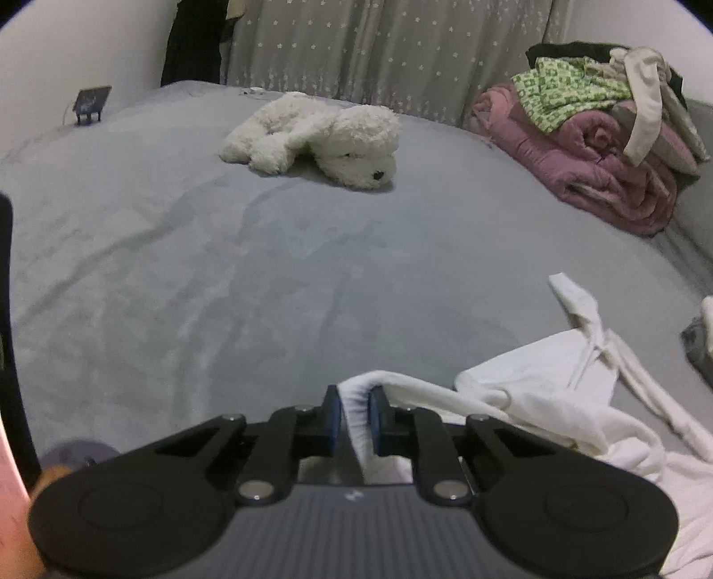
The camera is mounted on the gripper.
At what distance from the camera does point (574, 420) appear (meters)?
0.150
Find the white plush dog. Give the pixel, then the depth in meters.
(321, 138), 0.386 m
